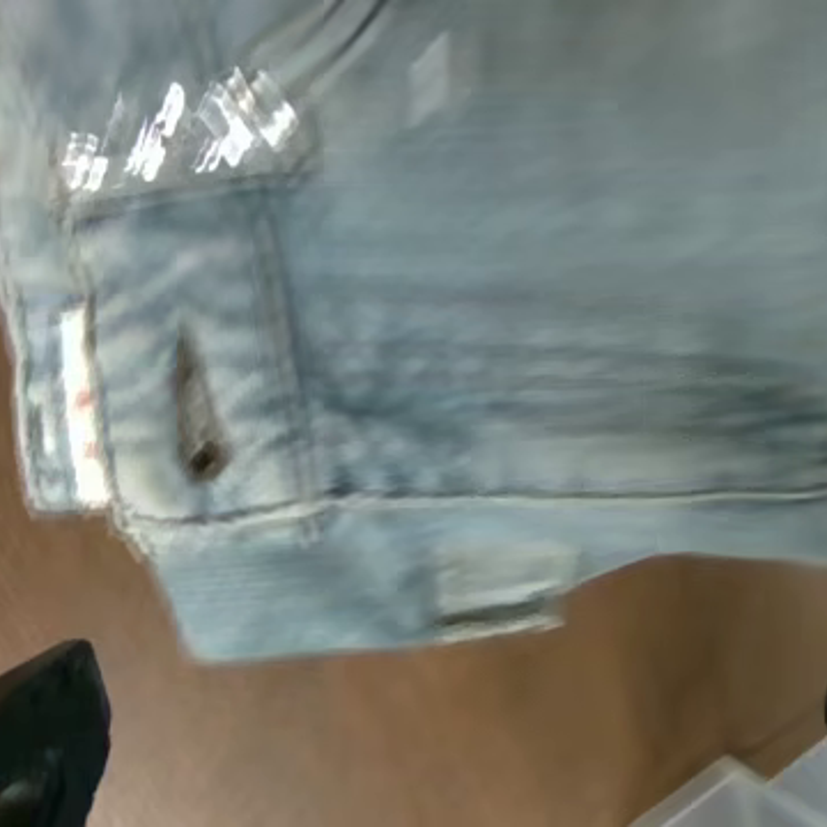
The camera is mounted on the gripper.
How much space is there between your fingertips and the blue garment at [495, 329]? 8.3 cm
